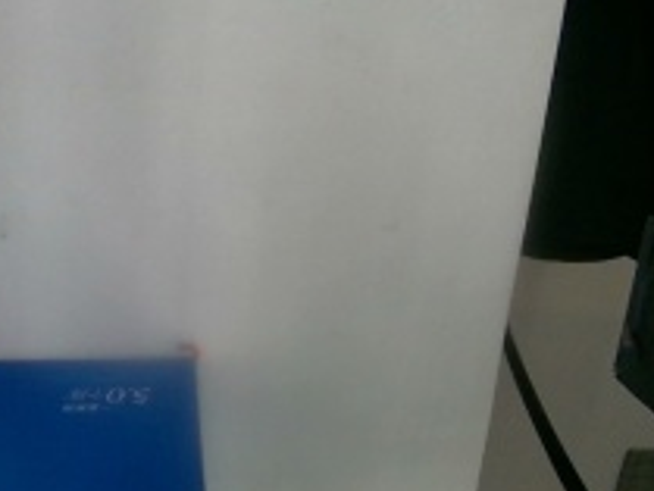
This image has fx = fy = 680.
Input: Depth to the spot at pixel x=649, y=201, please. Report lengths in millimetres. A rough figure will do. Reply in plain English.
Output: From where the picture was taken, the spot at pixel x=649, y=201 is about 441 millimeters away.
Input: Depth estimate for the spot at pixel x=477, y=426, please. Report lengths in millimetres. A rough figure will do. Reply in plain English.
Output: Seen from the camera, the spot at pixel x=477, y=426 lies at a depth of 348 millimeters.
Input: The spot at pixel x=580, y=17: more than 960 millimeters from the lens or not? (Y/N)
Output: N.
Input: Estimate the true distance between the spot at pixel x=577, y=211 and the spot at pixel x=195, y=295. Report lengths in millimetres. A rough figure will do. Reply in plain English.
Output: Measured in 3D, the distance from the spot at pixel x=577, y=211 to the spot at pixel x=195, y=295 is 265 millimeters.
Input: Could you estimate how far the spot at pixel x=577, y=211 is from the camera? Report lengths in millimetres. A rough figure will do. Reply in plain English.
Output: The spot at pixel x=577, y=211 is at a depth of 446 millimeters.
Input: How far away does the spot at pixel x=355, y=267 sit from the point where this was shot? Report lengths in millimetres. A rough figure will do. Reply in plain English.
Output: From where the picture was taken, the spot at pixel x=355, y=267 is about 299 millimeters away.
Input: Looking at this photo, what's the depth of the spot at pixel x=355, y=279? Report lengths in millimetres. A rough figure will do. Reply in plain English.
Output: From where the picture was taken, the spot at pixel x=355, y=279 is about 302 millimeters away.
